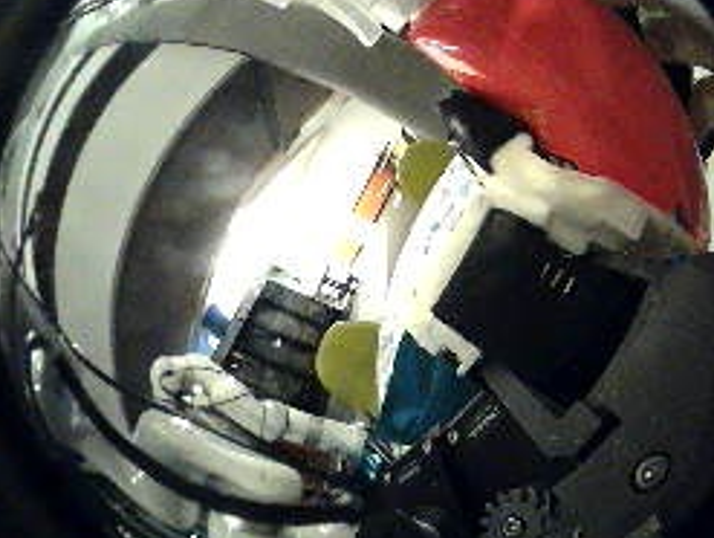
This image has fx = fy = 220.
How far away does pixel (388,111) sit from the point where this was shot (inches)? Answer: about 59.1 inches
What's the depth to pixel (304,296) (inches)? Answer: about 175.7 inches
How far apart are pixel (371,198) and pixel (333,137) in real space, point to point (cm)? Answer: about 204.3 centimeters
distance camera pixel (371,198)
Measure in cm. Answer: about 575.5 centimeters
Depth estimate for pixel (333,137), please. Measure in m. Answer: about 5.488 meters
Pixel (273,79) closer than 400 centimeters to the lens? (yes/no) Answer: yes
